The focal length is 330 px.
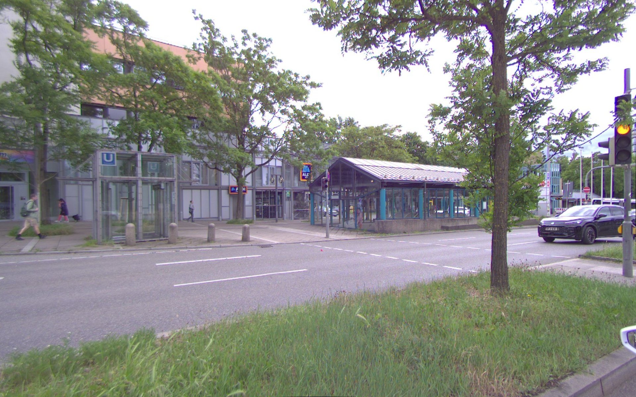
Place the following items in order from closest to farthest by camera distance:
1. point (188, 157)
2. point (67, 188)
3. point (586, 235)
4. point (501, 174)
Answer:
point (501, 174) → point (586, 235) → point (67, 188) → point (188, 157)

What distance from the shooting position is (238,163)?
25640mm

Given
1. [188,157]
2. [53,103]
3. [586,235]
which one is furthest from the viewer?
[188,157]

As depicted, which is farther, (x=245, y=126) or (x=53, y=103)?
(x=245, y=126)

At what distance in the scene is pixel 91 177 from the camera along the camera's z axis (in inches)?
502

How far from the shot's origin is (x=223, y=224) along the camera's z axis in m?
22.0

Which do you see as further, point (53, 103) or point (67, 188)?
point (67, 188)

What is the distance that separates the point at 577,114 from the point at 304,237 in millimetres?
12037

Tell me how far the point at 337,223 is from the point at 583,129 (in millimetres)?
18458

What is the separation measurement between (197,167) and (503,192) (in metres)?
27.5

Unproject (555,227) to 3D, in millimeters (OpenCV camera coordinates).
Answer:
(9897, 1070, 13754)

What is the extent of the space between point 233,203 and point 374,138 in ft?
47.9

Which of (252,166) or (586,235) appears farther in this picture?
(252,166)

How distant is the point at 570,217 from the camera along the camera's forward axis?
13.2m

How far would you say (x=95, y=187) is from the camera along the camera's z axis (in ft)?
39.8

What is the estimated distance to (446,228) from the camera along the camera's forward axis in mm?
21412

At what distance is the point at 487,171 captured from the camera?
179 inches

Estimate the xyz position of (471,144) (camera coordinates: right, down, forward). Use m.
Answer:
(2.38, -0.85, 5.12)

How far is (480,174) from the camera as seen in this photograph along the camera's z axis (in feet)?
15.1

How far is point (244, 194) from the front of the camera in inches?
1224

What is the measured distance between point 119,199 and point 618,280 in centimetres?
2352

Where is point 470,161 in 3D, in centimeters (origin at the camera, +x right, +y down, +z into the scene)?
(218, -54, 473)

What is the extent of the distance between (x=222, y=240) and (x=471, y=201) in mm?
10843
